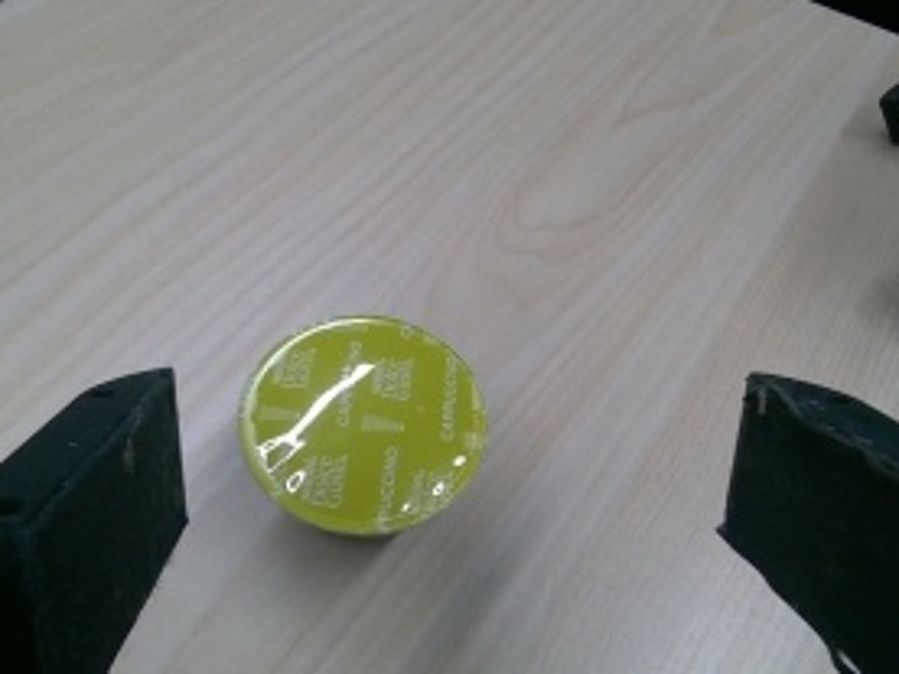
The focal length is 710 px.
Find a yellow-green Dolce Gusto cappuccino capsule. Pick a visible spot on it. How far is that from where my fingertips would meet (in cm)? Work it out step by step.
Where the fingertips would meet: pixel (454, 421), depth ≈ 11.4 cm
Yellow-green Dolce Gusto cappuccino capsule: pixel (363, 408), depth ≈ 14.6 cm
Ahead = object depth − fingertip depth = 14.6 − 11.4 = 3.2 cm
Right of the fingertips ≈ -1.6 cm
Down from the fingertips ≈ -0.1 cm
Straight-line distance = √(ahead² + right² + down²) = √(3.2² + (-1.6)² + (-0.1)²) = 3.6 cm
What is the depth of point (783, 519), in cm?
8.7
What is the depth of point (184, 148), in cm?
24.6
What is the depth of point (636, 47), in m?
0.299
